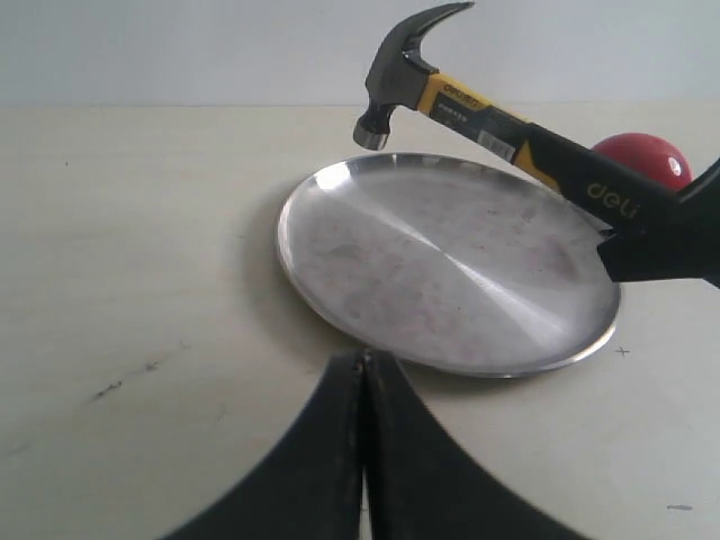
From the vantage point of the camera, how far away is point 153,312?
350mm

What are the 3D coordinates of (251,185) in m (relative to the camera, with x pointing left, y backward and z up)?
(0.092, -0.480, 0.052)

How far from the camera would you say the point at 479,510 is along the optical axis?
6.3cm

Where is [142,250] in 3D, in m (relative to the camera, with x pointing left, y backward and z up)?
(0.153, -0.395, -0.004)

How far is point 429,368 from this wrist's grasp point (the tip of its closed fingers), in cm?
21.4

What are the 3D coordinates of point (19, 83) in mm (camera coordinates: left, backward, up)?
(320, -530, 153)

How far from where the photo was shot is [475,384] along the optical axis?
13.12 inches

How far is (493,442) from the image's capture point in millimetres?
303

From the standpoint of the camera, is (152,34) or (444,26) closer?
(152,34)

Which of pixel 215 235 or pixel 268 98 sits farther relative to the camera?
pixel 268 98

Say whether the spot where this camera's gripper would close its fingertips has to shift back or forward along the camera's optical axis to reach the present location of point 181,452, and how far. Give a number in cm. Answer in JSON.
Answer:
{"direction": "forward", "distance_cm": 15.8}

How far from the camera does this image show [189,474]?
0.270 m

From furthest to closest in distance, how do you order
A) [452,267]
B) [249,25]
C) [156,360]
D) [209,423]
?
[249,25], [452,267], [156,360], [209,423]

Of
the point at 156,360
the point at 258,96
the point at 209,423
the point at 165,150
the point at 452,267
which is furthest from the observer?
the point at 258,96

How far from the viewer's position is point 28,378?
30.2 centimetres

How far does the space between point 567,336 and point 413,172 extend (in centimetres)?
21.0

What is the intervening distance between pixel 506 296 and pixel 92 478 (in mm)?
276

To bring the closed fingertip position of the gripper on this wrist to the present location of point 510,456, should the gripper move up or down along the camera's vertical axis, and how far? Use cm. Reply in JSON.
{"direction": "down", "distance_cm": 8.1}

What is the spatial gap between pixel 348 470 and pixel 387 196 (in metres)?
0.416

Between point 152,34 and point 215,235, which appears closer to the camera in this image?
point 215,235

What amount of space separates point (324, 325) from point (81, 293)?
0.156m

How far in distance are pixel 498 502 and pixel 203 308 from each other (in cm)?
31.4

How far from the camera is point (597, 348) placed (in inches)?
13.77

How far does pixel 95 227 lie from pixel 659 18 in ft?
2.153

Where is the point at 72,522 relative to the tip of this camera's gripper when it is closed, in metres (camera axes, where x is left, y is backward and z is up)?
(0.127, -0.127, -0.090)

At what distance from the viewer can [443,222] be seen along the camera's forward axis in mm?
462

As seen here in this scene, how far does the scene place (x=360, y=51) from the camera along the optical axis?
1.948 feet
